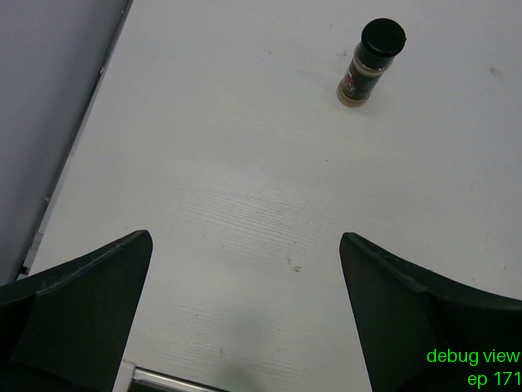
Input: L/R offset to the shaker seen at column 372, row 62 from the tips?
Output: 11.5 centimetres right
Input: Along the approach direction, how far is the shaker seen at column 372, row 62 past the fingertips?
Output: 21.6 centimetres
